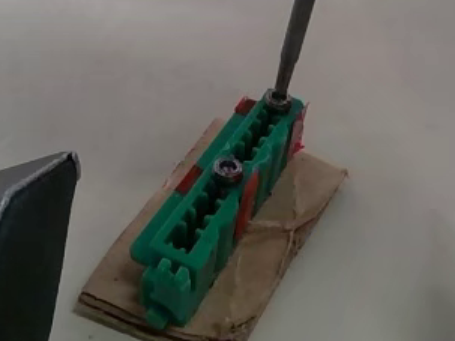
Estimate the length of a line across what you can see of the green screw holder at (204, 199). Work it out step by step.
Actual size ≈ 1.3 cm
Endpoints: (180, 183), (245, 226)
Size in the image = √((245 − 180)² + (226 − 183)²) = 78 px
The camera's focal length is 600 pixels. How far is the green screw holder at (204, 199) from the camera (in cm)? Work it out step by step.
Distance from the camera = focal length × actual size ÷ size in the image = 600 × 1.3 ÷ 78 = 10.0 cm
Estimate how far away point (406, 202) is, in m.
0.11
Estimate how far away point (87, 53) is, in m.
0.14
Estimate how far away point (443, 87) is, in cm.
14.1
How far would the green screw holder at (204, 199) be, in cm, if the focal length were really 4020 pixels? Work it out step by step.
Distance from the camera = focal length × actual size ÷ size in the image = 4020 × 1.3 ÷ 78 = 67.0 cm
